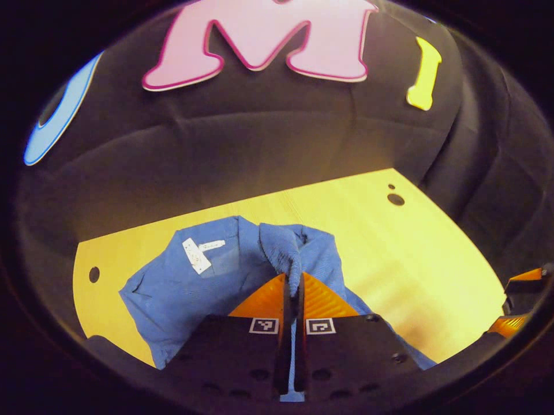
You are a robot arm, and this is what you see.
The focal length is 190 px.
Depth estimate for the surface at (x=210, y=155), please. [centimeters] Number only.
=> 26.0
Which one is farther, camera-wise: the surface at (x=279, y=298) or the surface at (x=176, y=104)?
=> surface at (x=176, y=104)
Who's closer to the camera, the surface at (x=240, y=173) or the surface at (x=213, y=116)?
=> surface at (x=213, y=116)
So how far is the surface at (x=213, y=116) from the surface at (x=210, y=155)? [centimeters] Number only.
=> 7.2
